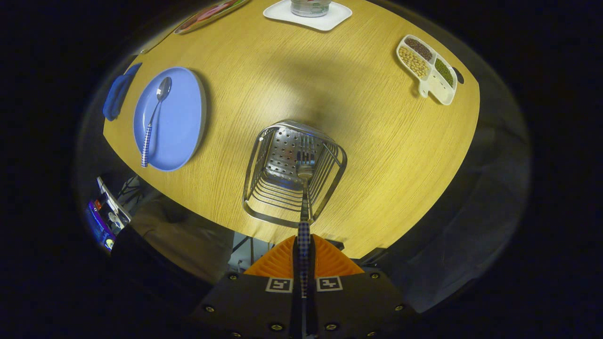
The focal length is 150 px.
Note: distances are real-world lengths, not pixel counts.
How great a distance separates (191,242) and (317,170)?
1.240 ft

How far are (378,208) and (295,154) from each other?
197 mm

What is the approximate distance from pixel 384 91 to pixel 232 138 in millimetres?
239

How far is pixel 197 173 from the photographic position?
0.753 ft

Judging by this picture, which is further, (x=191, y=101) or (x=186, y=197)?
(x=186, y=197)

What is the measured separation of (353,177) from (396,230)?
22.9 centimetres

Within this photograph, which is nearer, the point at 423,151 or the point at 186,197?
the point at 423,151

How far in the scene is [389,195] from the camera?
257mm

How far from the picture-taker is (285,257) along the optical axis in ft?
0.319

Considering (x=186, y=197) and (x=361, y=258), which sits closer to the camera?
(x=186, y=197)

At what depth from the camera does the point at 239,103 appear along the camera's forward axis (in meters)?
0.181

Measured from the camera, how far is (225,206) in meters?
0.263

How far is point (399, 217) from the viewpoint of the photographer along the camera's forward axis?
0.290m

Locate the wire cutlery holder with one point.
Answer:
[263,179]

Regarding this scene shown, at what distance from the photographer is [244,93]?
17.4 cm

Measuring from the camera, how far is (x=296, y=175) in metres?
0.229

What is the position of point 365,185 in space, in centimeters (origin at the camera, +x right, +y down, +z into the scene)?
(10.1, 1.9, 24.5)

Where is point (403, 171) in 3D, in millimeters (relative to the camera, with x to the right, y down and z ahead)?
(174, -9, 233)
